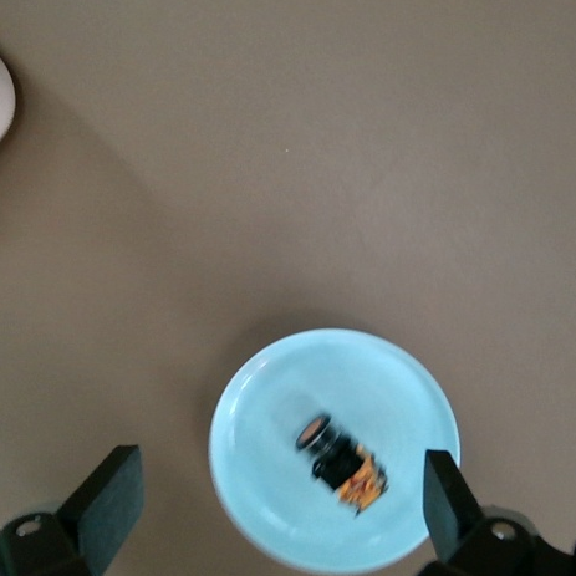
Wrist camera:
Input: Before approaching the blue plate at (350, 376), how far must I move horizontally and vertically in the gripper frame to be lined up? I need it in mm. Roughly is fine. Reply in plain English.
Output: The sideways and vertical offset from the gripper's axis to the blue plate at (350, 376) is 35 mm to the right and 29 mm down.
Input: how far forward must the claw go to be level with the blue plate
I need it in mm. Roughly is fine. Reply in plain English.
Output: The forward distance from the fingertips along the approach axis to the blue plate is 188 mm.
